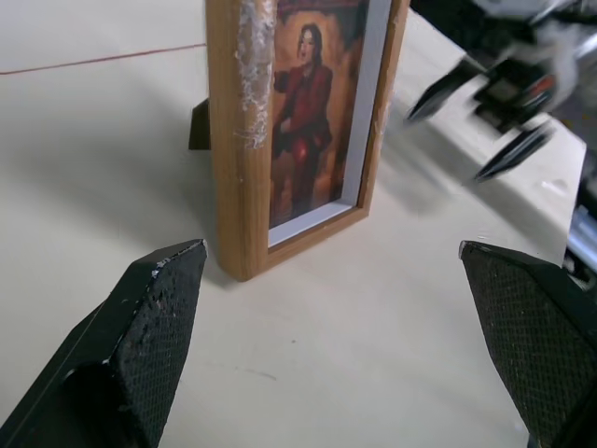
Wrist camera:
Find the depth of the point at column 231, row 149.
16.4 cm
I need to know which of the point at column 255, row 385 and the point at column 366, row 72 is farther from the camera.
the point at column 366, row 72
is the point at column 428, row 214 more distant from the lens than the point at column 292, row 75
yes
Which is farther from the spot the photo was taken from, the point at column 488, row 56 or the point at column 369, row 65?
the point at column 488, row 56
